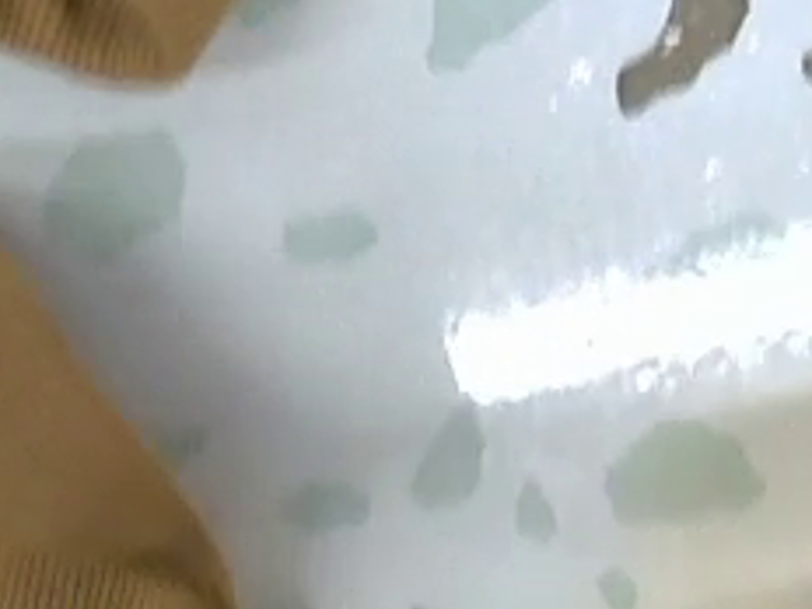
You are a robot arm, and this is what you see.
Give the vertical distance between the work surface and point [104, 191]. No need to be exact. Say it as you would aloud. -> Zero centimetres.
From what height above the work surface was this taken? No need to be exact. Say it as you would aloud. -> Seventeen centimetres.
